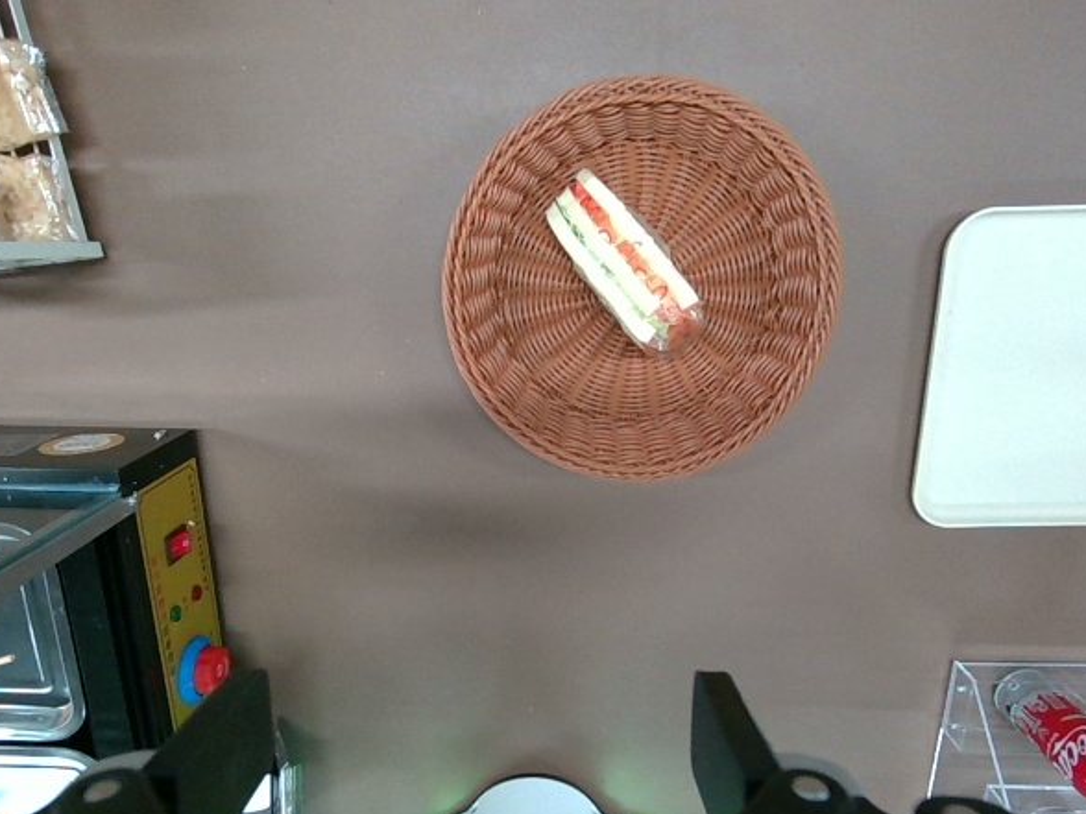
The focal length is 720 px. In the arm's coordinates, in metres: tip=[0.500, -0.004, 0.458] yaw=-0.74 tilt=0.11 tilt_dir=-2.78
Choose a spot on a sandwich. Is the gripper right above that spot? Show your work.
Sandwich: at (625, 263)
Spot straight below the gripper: (550, 373)
Gap right in the picture ~ 0.053 m
Gap up in the picture ~ 0.089 m
Picture right, in the arm's axes = (cos(yaw), sin(yaw)) = (cos(-0.74), sin(-0.74)) = (0.738, -0.674)
Picture up, in the arm's axes = (-sin(yaw), cos(yaw)) = (0.674, 0.738)
Move = gap right * picture right + gap up * picture up = 0.053 * (0.738, -0.674) + 0.089 * (0.674, 0.738) = (0.099, 0.030) m
Goal = tip + move = (0.500, -0.004) + (0.099, 0.030) = (0.599, 0.026) m
Length of the move = sqrt(0.099**2 + 0.030**2) = 0.103 m
Lined up (within 0.02 m)? 0.103 >= 0.02, so no
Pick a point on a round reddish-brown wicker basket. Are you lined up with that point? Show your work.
Round reddish-brown wicker basket: at (518, 362)
Spot straight below the gripper: (550, 373)
Gap right in the picture ~ -0.026 m
Gap up in the picture ~ 0.010 m
Picture right, in the arm's axes = (cos(yaw), sin(yaw)) = (cos(-0.74), sin(-0.74)) = (0.738, -0.674)
Picture up, in the arm's axes = (-sin(yaw), cos(yaw)) = (0.674, 0.738)
Move = gap right * picture right + gap up * picture up = -0.026 * (0.738, -0.674) + 0.010 * (0.674, 0.738) = (-0.012, 0.025) m
Goal = tip + move = (0.500, -0.004) + (-0.012, 0.025) = (0.488, 0.021) m
Length of the move = sqrt((-0.012)**2 + 0.025**2) = 0.028 m
Lined up (within 0.02 m)? 0.028 >= 0.02, so no
